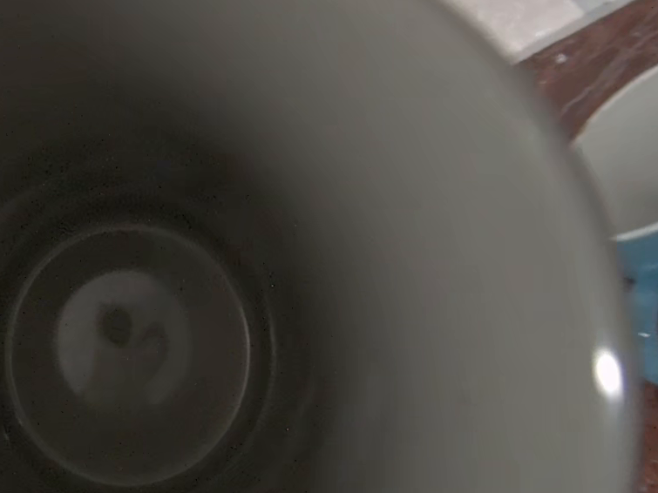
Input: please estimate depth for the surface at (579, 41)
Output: Roughly 57.0 cm from the viewpoint.
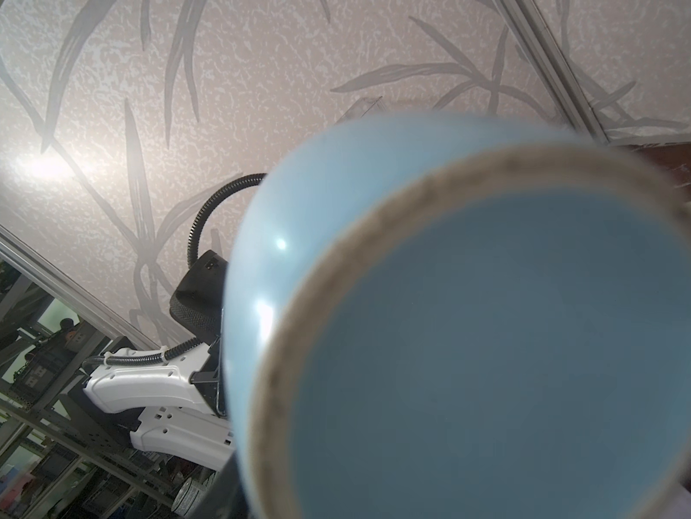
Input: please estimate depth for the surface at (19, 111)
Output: Roughly 53.0 cm from the viewpoint.
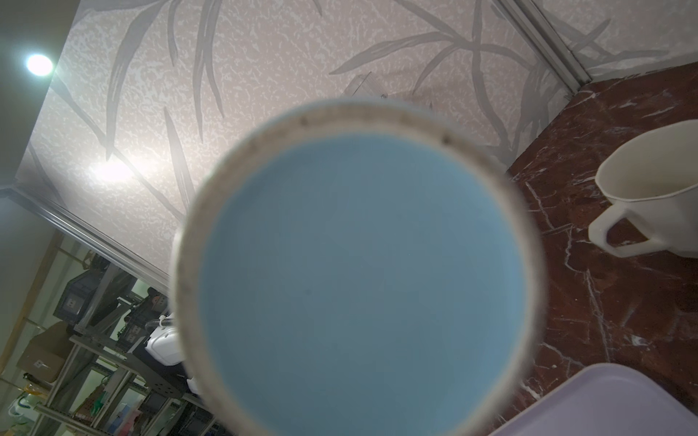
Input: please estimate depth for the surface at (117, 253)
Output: Roughly 66.0 cm from the viewpoint.
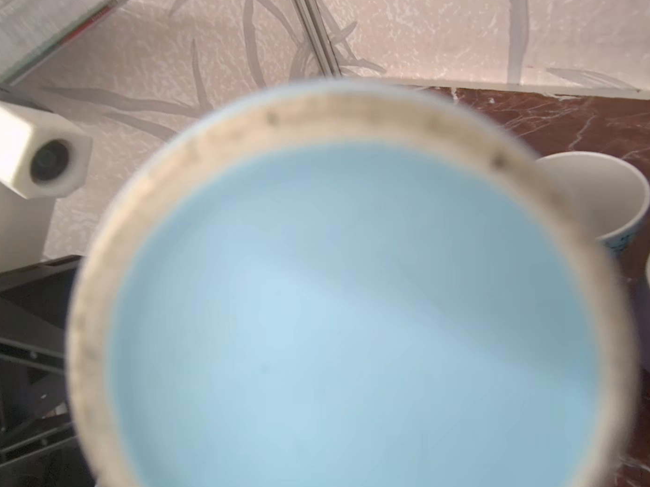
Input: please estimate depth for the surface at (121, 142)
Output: Roughly 54.2 cm from the viewpoint.
